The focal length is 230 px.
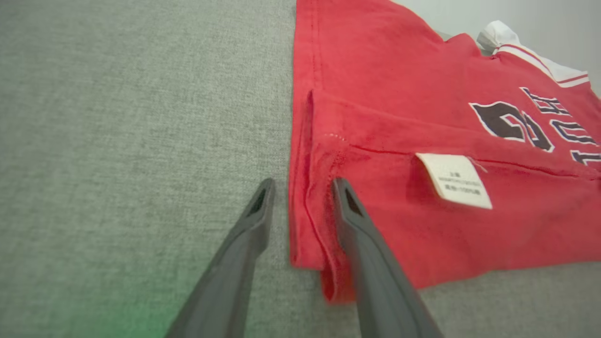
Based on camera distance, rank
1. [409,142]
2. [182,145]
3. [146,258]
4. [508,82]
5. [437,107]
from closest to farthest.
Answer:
[146,258]
[182,145]
[409,142]
[437,107]
[508,82]

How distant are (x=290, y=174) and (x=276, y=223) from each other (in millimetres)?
22

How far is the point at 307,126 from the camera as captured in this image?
112 mm

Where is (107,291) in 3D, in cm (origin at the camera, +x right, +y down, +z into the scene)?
(-5.7, 3.8, 6.6)

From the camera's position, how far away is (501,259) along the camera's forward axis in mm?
107

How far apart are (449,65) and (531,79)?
0.124 metres

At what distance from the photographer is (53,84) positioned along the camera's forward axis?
92 millimetres

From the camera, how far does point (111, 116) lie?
0.091 metres

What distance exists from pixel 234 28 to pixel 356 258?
152mm

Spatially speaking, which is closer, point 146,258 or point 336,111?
point 146,258

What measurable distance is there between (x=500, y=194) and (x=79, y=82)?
21.6cm

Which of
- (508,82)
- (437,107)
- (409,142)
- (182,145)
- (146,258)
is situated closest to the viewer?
(146,258)

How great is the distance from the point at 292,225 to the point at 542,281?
143mm

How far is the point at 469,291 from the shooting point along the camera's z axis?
0.324 ft

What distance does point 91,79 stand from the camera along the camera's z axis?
0.098 m

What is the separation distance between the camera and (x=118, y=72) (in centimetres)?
10.3

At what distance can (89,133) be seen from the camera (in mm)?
86

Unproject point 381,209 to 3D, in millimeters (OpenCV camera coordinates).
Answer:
(37, 20, 102)

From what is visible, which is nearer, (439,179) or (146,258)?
(146,258)

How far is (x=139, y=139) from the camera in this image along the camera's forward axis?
9.0 cm

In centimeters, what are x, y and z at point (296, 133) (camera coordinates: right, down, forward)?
(-0.1, -1.5, 11.1)

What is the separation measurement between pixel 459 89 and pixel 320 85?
122 millimetres

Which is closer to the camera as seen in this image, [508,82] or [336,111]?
[336,111]
